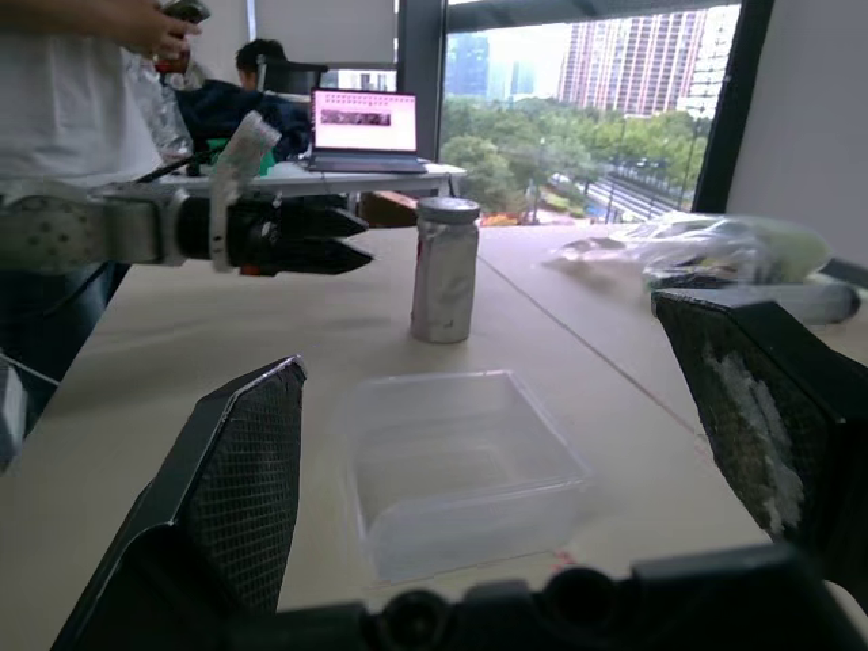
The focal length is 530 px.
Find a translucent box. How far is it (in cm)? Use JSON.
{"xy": [465, 478], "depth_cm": 30.4}
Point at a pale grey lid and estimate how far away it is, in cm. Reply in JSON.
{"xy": [436, 209], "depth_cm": 42.2}
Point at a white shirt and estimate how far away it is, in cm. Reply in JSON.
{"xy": [73, 128], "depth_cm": 87.6}
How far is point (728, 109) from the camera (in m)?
0.88
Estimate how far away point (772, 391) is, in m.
0.07
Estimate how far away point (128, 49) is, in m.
0.85
